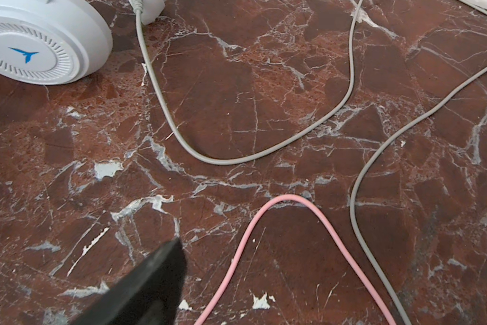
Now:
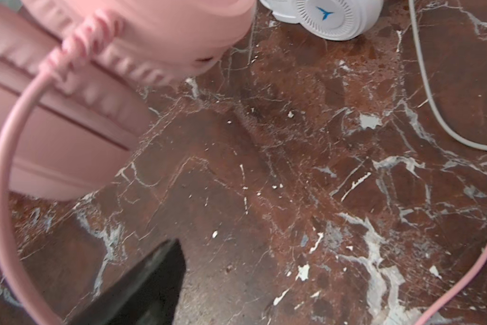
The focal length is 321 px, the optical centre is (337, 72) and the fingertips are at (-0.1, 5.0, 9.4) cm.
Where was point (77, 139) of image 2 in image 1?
out of view
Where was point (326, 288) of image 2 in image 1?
out of view
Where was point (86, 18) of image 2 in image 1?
out of view
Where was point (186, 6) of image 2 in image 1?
out of view
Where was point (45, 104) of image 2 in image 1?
out of view
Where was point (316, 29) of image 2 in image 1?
[22, 75]
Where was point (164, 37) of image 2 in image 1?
out of view
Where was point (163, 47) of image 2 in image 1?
out of view
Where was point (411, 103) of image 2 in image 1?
[158, 136]
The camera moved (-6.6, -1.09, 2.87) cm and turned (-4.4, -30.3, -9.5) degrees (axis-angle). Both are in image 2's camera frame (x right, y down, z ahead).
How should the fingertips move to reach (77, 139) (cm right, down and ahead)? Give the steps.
In image 1: out of view, so can't triangulate
Depth ≈ 11.8 cm
Right of the camera ≈ -9.6 cm
Down from the camera ≈ 2.3 cm
Offset = (right, down, depth) − fingertips = (-9.6, 2.3, 11.8) − (-0.1, 5.0, 9.4) = (-9.5, -2.7, 2.4) cm
If I closed now, would that point be between the fingertips? no
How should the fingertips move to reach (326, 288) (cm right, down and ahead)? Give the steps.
In image 1: out of view, so can't triangulate
Depth ≈ 23.1 cm
Right of the camera ≈ -0.8 cm
Down from the camera ≈ 14.5 cm
Offset = (right, down, depth) − fingertips = (-0.8, 14.5, 23.1) − (-0.1, 5.0, 9.4) = (-0.7, 9.5, 13.7) cm
If I closed now, would that point be between the fingertips? no
